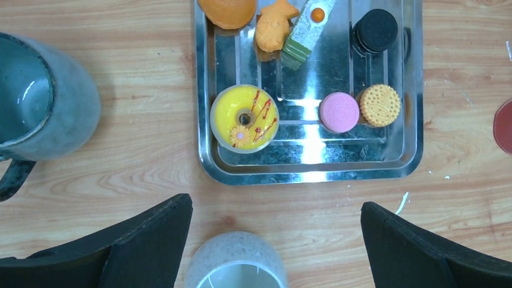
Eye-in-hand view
**Question:** Scanning the photo from its right edge to its left, does the centre come after or before the biscuit?
**Answer:** after

**Question:** If someone crossed the off-white mug at pixel (236, 281) over to the gripper's opposite side, would it move left or right as seen by the camera?
**Answer:** right

**Question:** If the robot visits the off-white mug at pixel (236, 281) first and then the biscuit, which way does it travel between them, left or right?
**Answer:** right

**Question:** Would light from a torch held at the green-layered cake at pixel (300, 38) have to travel left or right across the picture to reach the grey mug at pixel (29, 89)?
**Answer:** left

**Question:** Tapping the grey mug at pixel (29, 89) on its left side as the camera sees it: will that move the grey mug at pixel (29, 89) away from the green-layered cake at pixel (300, 38)?
**Answer:** no

